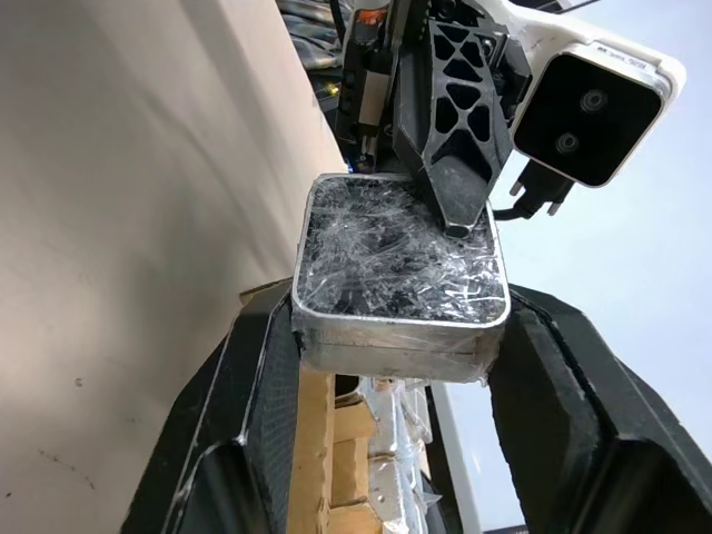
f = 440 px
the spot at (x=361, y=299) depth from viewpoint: 8.6 centimetres.
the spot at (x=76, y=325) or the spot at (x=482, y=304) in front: The spot at (x=482, y=304).
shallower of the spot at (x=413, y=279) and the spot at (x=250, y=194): The spot at (x=413, y=279).
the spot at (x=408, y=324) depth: 8.2 centimetres.
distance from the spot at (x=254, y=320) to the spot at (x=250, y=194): 19.4 centimetres.
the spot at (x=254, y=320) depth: 7.9 centimetres.
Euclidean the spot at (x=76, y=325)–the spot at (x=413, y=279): 9.3 centimetres.
